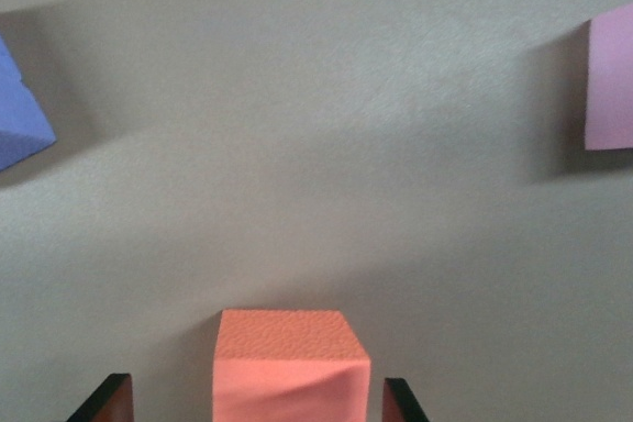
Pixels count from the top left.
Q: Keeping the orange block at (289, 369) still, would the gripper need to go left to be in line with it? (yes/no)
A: no
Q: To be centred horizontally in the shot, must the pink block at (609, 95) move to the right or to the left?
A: left
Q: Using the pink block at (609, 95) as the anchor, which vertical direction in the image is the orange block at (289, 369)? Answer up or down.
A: down
